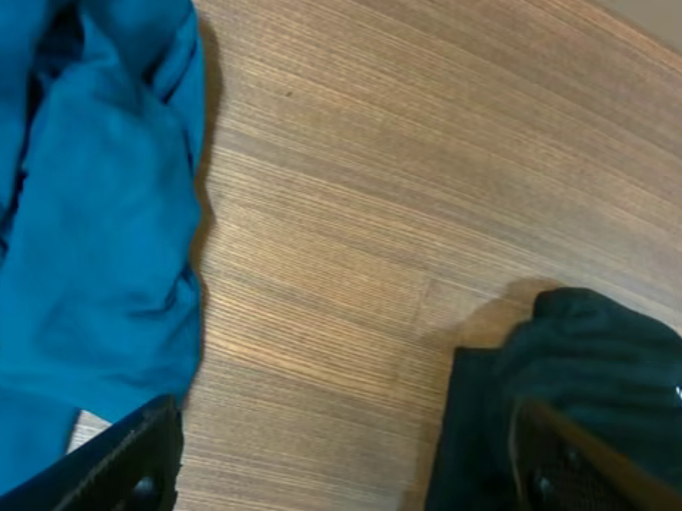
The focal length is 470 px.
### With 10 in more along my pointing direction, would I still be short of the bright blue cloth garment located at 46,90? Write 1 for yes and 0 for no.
0

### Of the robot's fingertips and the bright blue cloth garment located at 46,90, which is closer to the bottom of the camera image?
The robot's fingertips

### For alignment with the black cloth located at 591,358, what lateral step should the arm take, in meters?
Right: 0.177 m

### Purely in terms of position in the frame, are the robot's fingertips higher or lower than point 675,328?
Lower

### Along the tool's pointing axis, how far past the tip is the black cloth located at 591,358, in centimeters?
About 20.2 cm

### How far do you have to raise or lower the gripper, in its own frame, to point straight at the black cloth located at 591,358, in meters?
Down: 0.148 m

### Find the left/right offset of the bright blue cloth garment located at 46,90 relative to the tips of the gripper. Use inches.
Left: 6.3 in

